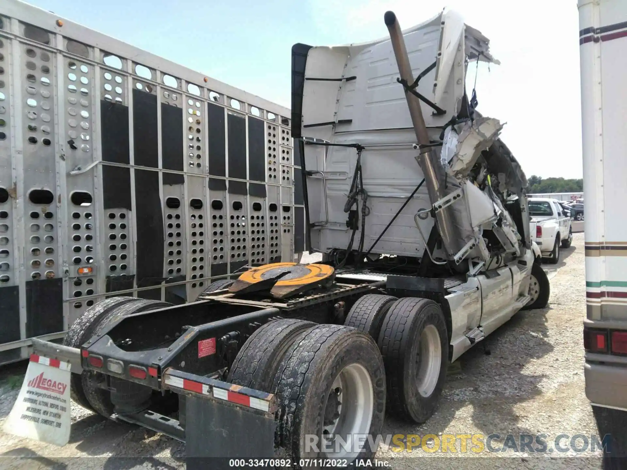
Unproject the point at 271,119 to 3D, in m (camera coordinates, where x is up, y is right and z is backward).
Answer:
(2.08, -0.76, -7.86)

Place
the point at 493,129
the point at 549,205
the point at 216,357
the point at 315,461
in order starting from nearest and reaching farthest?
the point at 315,461
the point at 216,357
the point at 493,129
the point at 549,205

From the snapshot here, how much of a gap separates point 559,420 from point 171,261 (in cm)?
487

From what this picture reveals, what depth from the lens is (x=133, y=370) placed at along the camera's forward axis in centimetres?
262

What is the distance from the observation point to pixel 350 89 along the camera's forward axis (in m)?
5.76

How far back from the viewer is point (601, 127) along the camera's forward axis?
2676 mm

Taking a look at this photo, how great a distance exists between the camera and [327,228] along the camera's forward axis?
6.28 m

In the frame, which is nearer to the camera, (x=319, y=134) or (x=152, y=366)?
(x=152, y=366)

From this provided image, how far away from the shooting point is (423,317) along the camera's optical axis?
3904 mm

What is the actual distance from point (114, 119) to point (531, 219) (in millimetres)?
12984

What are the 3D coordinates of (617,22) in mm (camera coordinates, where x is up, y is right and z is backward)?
(1277, 1821, -2617)

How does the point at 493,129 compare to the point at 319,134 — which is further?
the point at 319,134

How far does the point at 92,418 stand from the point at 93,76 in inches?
149

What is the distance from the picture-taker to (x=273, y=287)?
12.3ft

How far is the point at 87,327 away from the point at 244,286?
1.26m

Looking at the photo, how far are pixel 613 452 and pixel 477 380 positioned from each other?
187cm

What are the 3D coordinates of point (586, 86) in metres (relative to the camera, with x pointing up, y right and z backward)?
(0.92, 1.69, -2.69)

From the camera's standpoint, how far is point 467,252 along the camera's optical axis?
5.02 meters

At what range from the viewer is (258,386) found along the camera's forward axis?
2.56m

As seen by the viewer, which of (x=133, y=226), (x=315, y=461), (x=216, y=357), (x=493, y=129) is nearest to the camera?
(x=315, y=461)

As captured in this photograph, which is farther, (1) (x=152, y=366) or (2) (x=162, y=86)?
(2) (x=162, y=86)

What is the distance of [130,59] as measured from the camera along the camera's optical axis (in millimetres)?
5535

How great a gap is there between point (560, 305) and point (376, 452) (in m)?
6.55
